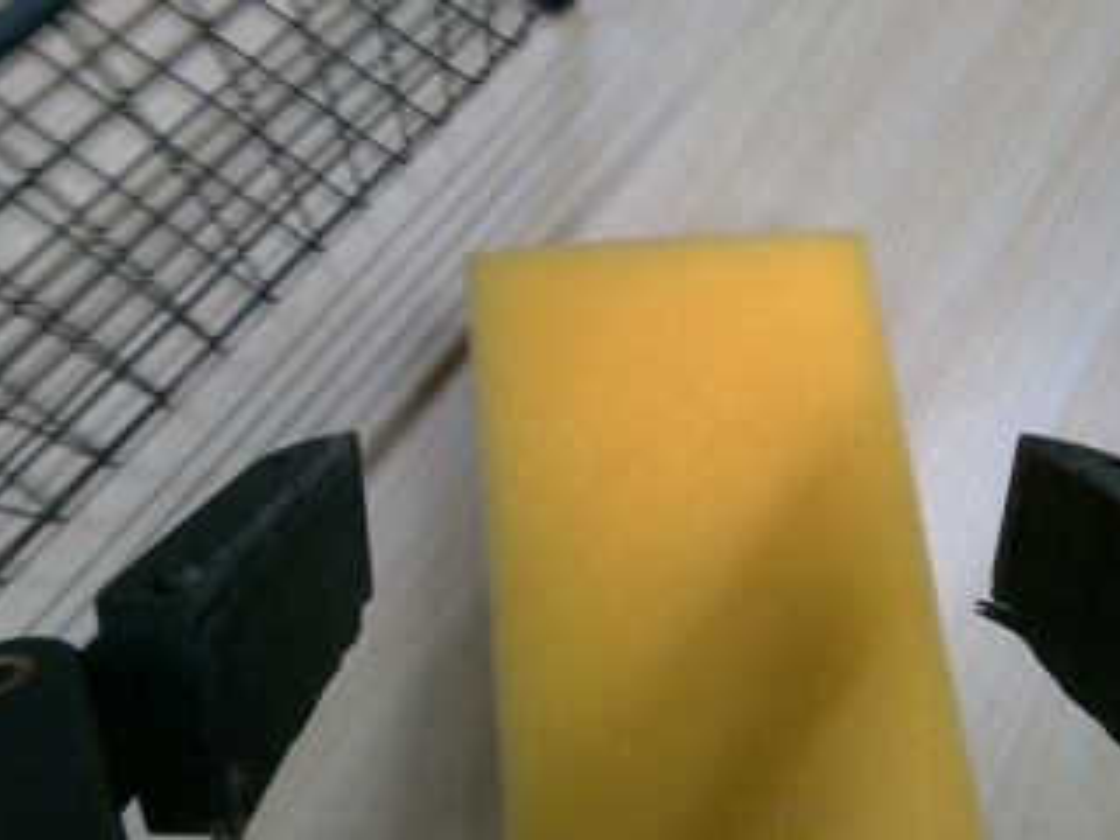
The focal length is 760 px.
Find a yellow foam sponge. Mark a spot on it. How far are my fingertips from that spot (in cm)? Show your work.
Where the fingertips would meet: at (680, 470), depth: about 11.4 cm
Yellow foam sponge: at (726, 705), depth: about 11.0 cm
Forward = object depth - fingertip depth = 11.0 - 11.4 = -0.4 cm
Right of the fingertips: about 0.6 cm
Down from the fingertips: about 3.4 cm
Straight-line distance = sqrt(forward^2 + right^2 + down^2) = sqrt((-0.4)^2 + 0.6^2 + 3.4^2) = 3.5 cm
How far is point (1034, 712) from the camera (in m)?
0.15
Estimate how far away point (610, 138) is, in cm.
16.7
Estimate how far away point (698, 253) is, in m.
0.13
